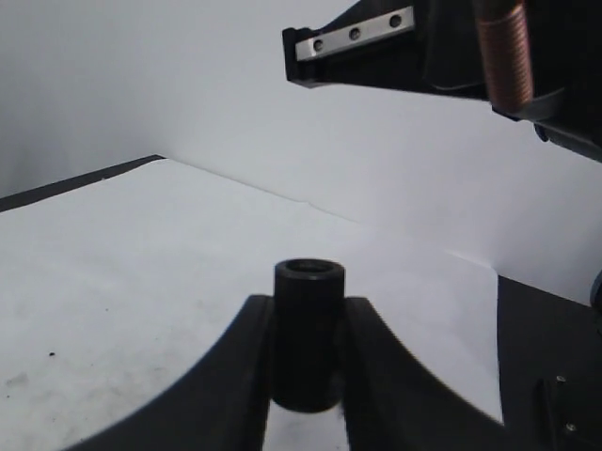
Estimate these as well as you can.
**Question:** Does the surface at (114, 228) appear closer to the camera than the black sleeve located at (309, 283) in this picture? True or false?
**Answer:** false

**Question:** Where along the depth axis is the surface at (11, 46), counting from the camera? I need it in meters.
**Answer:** roughly 0.883m

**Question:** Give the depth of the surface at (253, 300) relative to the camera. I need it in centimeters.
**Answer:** roughly 11.2cm

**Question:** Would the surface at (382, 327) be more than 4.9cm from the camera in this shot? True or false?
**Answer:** true

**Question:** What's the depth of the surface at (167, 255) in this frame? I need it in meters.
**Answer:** roughly 0.549m

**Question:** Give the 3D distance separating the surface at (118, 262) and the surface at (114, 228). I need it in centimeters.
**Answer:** roughly 8.0cm

